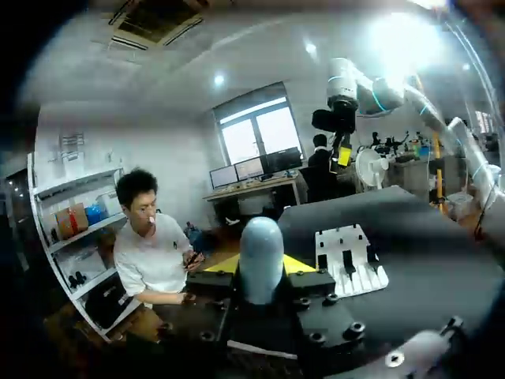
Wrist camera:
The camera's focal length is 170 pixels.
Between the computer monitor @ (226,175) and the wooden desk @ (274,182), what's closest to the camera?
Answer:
The wooden desk
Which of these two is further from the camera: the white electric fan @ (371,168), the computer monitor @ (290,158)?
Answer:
The computer monitor
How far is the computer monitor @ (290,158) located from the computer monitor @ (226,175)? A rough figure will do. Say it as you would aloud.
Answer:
One hundred twenty-five centimetres
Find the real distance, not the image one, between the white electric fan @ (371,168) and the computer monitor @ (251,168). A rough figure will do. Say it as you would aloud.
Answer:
Two hundred fourteen centimetres
